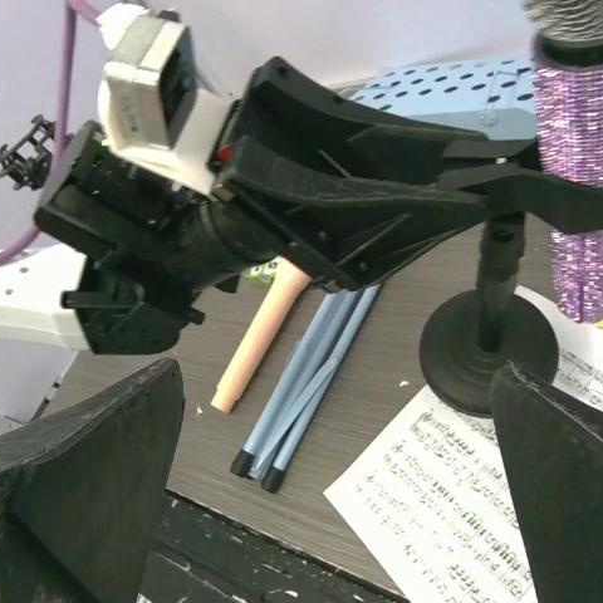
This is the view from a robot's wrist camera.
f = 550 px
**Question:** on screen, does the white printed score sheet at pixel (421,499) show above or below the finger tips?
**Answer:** below

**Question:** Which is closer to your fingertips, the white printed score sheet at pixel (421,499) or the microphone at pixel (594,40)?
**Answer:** the microphone

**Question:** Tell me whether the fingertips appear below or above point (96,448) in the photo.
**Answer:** above

